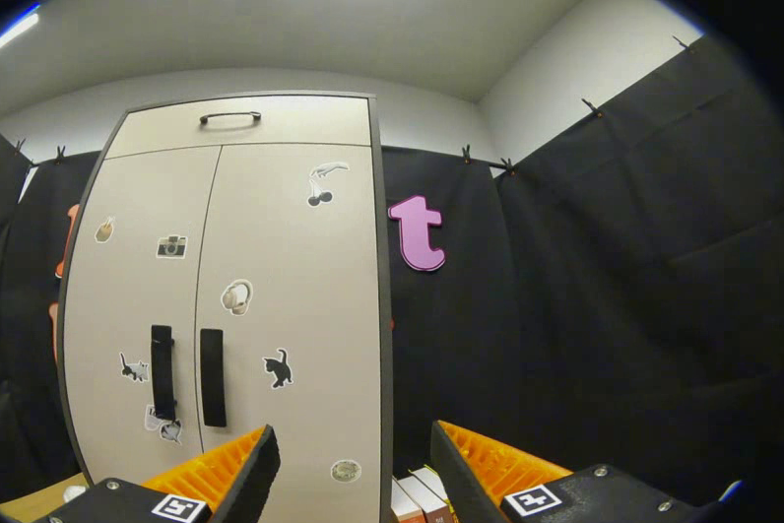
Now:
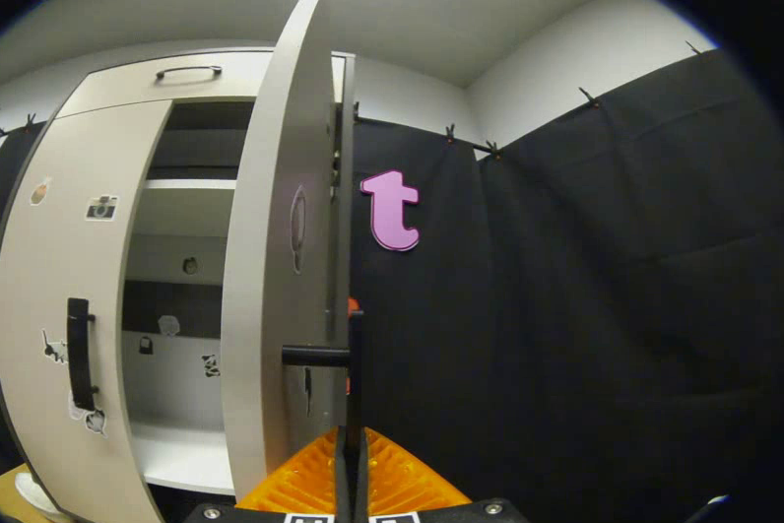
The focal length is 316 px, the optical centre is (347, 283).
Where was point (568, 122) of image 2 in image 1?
[574, 134]
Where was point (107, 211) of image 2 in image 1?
[178, 249]
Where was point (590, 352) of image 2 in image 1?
[608, 352]
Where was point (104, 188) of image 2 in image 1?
[171, 228]
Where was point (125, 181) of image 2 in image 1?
[190, 222]
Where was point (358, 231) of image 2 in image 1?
[391, 255]
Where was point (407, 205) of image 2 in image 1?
[432, 227]
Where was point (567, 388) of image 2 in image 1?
[590, 388]
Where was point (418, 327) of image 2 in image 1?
[450, 339]
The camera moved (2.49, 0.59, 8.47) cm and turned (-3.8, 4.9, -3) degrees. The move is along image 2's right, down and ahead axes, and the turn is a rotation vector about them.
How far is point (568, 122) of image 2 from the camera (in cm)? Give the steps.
Match in image 1: (574, 134)
Lens distortion: too large to triangulate
Depth by eye ≈ 73.5 cm
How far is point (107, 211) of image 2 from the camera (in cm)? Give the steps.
Match in image 1: (178, 249)
Lens distortion: too large to triangulate
Depth by eye ≈ 31.5 cm
